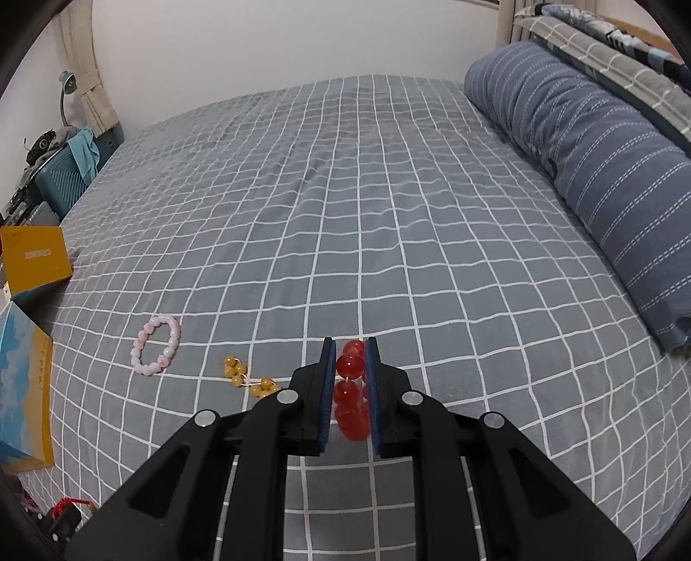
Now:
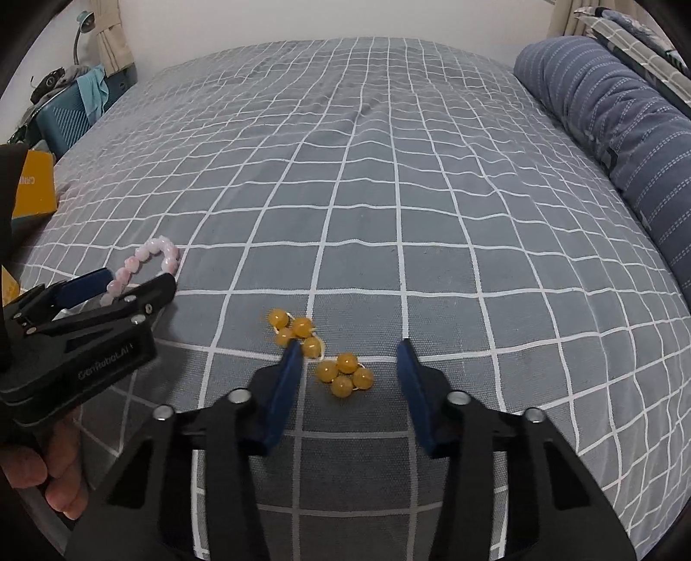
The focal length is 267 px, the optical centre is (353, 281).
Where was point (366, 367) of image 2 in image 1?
[280, 384]
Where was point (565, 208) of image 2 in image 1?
[474, 241]
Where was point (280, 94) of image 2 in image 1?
[244, 164]
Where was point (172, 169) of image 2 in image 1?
[164, 248]
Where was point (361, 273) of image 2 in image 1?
[282, 328]
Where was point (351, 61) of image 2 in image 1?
[307, 113]
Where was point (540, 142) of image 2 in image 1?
[475, 169]
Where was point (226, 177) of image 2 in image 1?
[203, 257]
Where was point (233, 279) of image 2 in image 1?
[211, 336]
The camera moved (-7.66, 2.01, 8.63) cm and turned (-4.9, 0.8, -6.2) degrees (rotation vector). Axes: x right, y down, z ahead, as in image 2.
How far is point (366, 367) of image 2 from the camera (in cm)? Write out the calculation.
In image 1: (280, 384)
Lens distortion: too large to triangulate
Depth by eye ≈ 12.1 cm
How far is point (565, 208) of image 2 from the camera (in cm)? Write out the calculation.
In image 1: (474, 241)
Lens distortion: too large to triangulate
Depth by eye ≈ 21.2 cm
